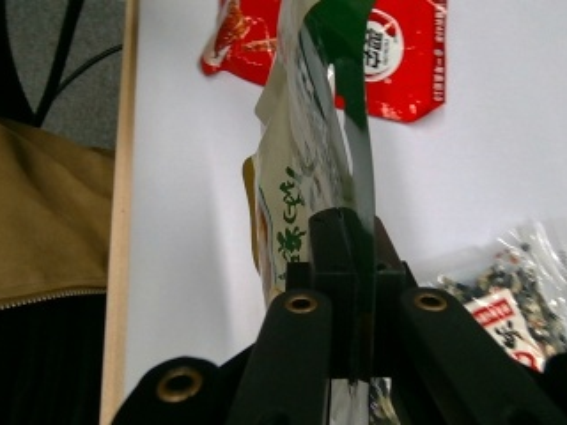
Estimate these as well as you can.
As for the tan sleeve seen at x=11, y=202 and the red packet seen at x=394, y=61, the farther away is the red packet.
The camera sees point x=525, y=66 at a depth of 38.1 centimeters.
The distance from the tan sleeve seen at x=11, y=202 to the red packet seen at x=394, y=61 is 32.5 centimeters.
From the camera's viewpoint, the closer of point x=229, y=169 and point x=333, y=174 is point x=333, y=174.
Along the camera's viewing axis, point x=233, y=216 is 29.0 centimeters out.
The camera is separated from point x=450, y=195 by 31.8 centimeters.
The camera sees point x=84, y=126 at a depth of 102.2 centimeters.
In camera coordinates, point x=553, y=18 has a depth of 41.1 centimeters.
